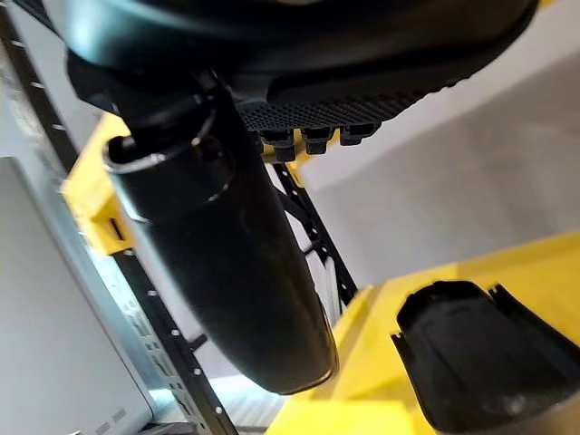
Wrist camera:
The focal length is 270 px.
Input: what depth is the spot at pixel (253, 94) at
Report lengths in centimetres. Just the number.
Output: 5.3
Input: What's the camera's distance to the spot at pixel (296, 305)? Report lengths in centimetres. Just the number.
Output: 7.2
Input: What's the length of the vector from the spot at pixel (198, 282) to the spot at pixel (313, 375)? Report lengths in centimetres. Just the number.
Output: 4.9
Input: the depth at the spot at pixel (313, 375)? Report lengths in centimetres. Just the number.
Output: 8.5
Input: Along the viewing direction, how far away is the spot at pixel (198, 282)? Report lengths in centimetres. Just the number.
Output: 6.2
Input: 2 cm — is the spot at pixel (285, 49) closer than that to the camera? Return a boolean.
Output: false
